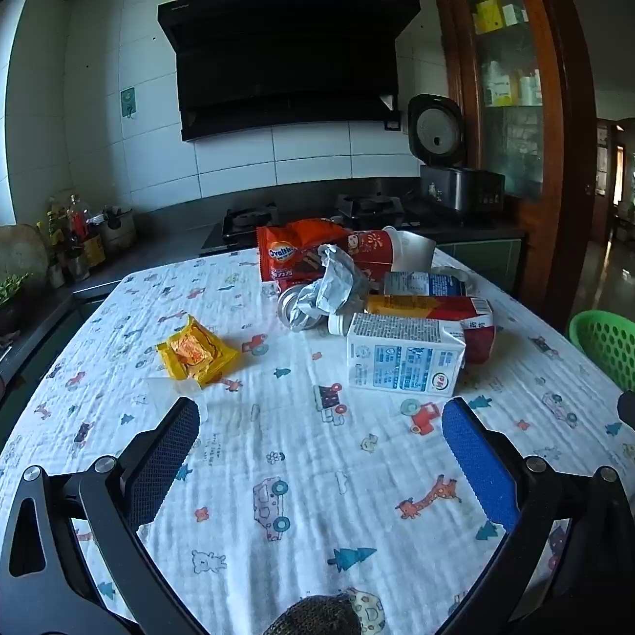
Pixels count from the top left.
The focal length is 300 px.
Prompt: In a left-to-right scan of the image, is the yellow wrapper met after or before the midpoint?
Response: before

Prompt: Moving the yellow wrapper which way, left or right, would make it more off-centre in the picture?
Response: left

